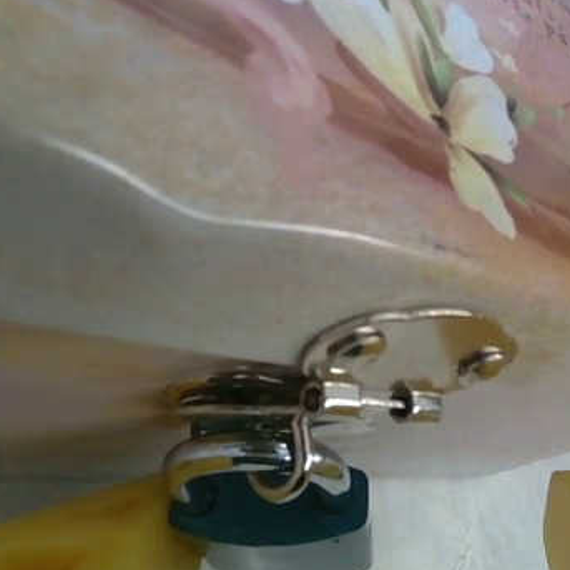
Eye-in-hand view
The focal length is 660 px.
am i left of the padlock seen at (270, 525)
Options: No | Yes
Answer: No
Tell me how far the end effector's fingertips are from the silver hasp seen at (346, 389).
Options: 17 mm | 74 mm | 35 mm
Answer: 35 mm
